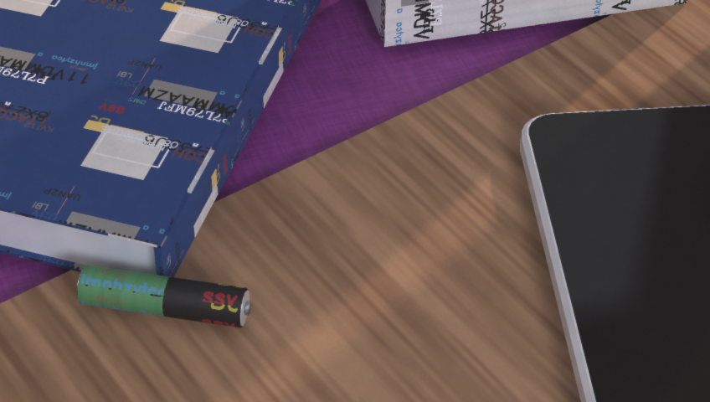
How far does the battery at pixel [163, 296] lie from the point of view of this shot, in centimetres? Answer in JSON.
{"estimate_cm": 41.4}

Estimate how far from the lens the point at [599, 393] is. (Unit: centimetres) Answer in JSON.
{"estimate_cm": 39.4}

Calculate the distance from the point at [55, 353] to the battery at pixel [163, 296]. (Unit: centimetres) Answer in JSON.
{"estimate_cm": 3.1}

